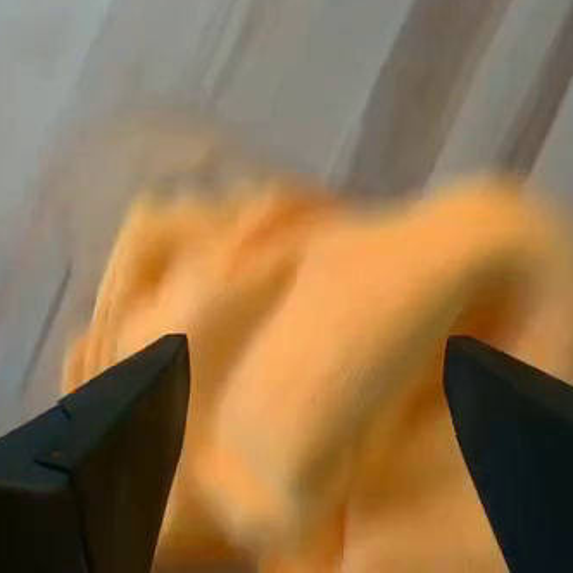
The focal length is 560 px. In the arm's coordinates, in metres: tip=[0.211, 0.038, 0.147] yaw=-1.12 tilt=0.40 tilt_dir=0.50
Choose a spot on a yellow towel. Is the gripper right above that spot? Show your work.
Yellow towel: pixel (316, 290)
Going straight down, the gripper lands at: (302, 322)
Gap right in the image ≈ 0.002 m
Gap up in the image ≈ 0.015 m
Image right, in the arm's axes = (cos(yaw), sin(yaw)) = (cos(-1.12), sin(-1.12)) = (0.436, -0.900)
Image up, in the arm's axes = (-sin(yaw), cos(yaw)) = (0.900, 0.436)
Move = gap right * image right + gap up * image up = 0.002 * (0.436, -0.900) + 0.015 * (0.900, 0.436) = (0.014, 0.005) m
Target = tip + move = (0.211, 0.038) + (0.014, 0.005) = (0.225, 0.043) m
Length of the move = sqrt(0.014^2 + 0.005^2) = 0.015 m
Lined up (within 0.02 m)? 0.015 < 0.02, so yes
